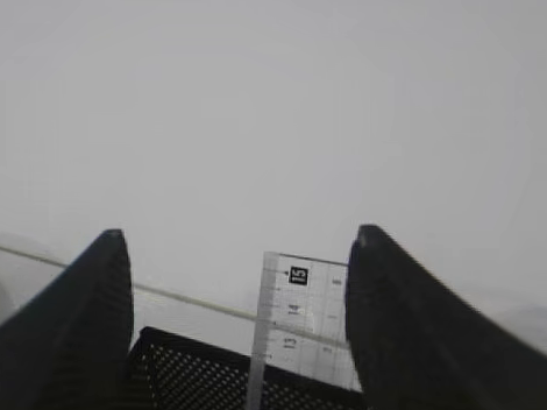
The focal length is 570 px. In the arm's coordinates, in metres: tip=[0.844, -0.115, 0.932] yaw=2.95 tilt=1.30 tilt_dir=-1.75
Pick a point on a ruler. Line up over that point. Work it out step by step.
Ruler: pixel (299, 320)
Going straight down, the gripper lands at: (245, 391)
Gap right in the picture ≈ 0.016 m
Gap up in the picture ≈ 0.010 m
Picture right, in the arm's axes = (cos(yaw), sin(yaw)) = (cos(2.95), sin(2.95)) = (-0.982, 0.190)
Picture up, in the arm's axes = (-sin(yaw), cos(yaw)) = (-0.190, -0.982)
Move = gap right × picture right + gap up × picture up = 0.016 × (-0.982, 0.190) + 0.010 × (-0.190, -0.982) = (-0.018, -0.007) m
Goal = tip + move = (0.844, -0.115) + (-0.018, -0.007) = (0.826, -0.122) m
Length of the move = √((-0.018)² + (-0.007)²) = 0.019 m
Lined up already (within 0.02 m)? 0.019 < 0.02, so yes
